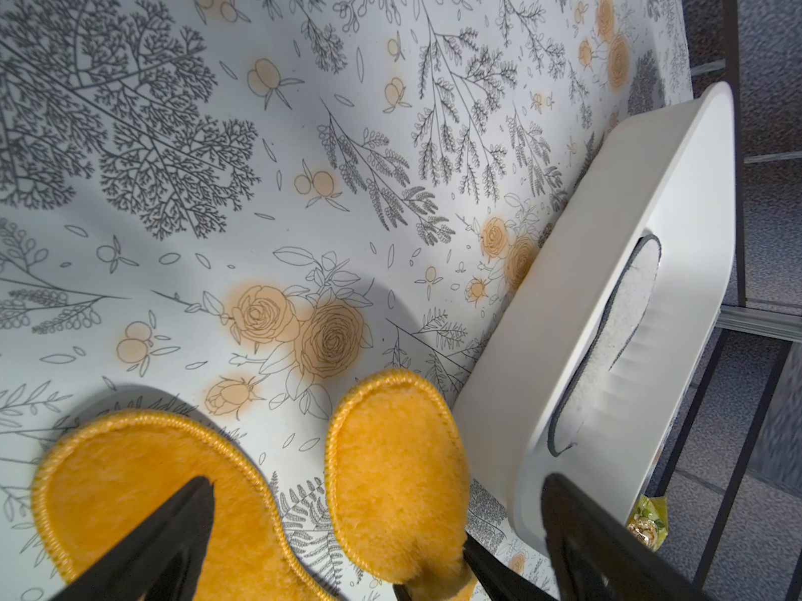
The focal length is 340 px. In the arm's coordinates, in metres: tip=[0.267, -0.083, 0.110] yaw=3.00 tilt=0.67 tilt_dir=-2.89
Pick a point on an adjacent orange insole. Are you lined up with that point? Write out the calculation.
Adjacent orange insole: at (396, 466)
Going straight down, the gripper lands at: (262, 372)
Error right in the picture ≈ 0.048 m
Error up in the picture ≈ -0.045 m
Picture right, in the arm's axes = (cos(yaw), sin(yaw)) = (cos(3.00), sin(3.00)) = (-0.990, 0.141)
Picture up, in the arm's axes = (-sin(yaw), cos(yaw)) = (-0.141, -0.990)
Move = error right × picture right + error up × picture up = 0.048 × (-0.990, 0.141) + (-0.045) × (-0.141, -0.990) = (-0.041, 0.051) m
New position = tip + move = (0.267, -0.083) + (-0.041, 0.051) = (0.226, -0.032) m
Distance to move = √((-0.041)² + 0.051²) = 0.065 m
Lined up (within 0.02 m)? 0.065 ≥ 0.02, so no
